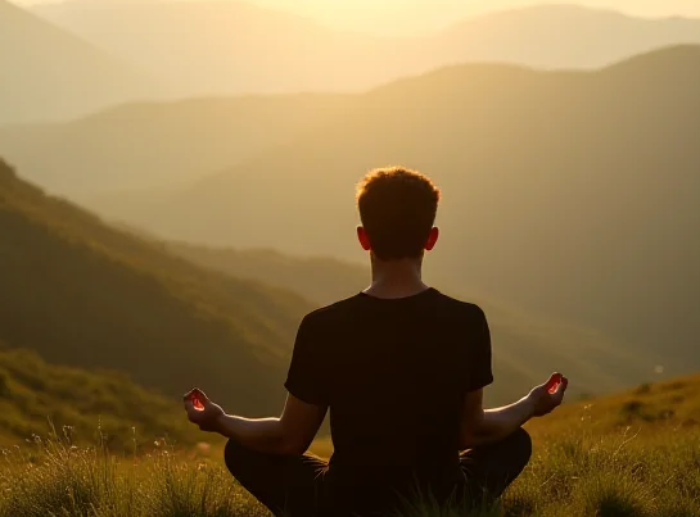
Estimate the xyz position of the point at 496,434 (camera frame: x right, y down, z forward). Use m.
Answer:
(0.86, 1.03, 5.15)

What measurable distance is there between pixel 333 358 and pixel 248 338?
1847 inches

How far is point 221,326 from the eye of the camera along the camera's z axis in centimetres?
4920

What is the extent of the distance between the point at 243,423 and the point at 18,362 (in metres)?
29.3

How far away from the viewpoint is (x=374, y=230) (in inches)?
175

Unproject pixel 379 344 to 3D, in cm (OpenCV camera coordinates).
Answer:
(15, 45, 455)

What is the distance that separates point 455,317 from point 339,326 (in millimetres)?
607

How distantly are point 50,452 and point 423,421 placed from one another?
10.7ft

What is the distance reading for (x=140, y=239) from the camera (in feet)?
221

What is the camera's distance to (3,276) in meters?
40.1

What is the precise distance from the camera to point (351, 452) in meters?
4.76

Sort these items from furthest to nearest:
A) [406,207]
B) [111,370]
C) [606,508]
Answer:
[111,370] > [606,508] > [406,207]

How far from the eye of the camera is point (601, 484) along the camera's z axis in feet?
19.0

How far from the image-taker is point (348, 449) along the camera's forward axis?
188 inches

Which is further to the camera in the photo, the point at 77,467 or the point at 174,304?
the point at 174,304

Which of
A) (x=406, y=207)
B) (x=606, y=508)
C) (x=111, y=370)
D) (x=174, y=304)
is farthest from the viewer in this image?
(x=174, y=304)

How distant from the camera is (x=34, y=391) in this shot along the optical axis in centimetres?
2903

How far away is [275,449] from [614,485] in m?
2.28

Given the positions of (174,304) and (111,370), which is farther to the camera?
(174,304)

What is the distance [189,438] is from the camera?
3166cm

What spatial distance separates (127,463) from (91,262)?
39.4m

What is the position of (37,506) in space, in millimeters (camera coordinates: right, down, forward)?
(-2086, 1656, 5741)
